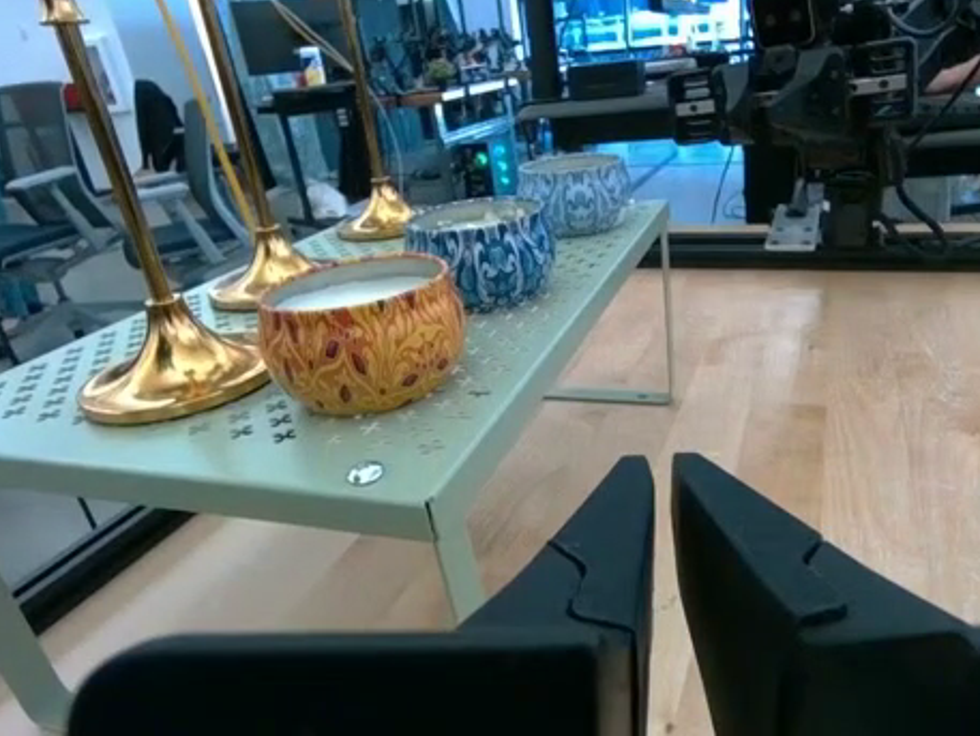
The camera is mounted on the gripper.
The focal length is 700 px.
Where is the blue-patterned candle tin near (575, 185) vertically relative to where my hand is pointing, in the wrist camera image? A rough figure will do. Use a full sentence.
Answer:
In end-effector coordinates, the vertical delta from the gripper's pointing axis to the blue-patterned candle tin near (575, 185) is 16 millimeters up.
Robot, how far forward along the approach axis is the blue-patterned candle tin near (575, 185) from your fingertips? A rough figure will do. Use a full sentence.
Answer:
Projected onto the approach axis, the distance from the fingertips to the blue-patterned candle tin near (575, 185) comes to 268 millimeters.
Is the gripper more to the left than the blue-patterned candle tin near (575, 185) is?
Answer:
No.
